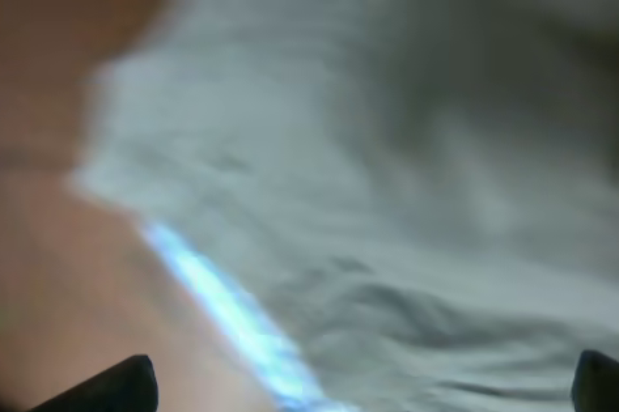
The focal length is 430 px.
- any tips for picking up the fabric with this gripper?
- Pinch a raised fold or a loose edge and lift slowly so it doesn't slip out.
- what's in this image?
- A blurry wrist-cam view of wrinkled grey fabric on a brownish surface, with a bright bluish-white strip along its edge and dark gripper tips at the bottom corners.
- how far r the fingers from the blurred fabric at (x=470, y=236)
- 105 mm.
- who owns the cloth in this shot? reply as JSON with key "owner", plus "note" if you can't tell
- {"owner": null, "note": "can't tell ownership from the photo"}
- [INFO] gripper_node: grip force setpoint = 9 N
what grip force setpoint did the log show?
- The grip force setpoint was 9 N.
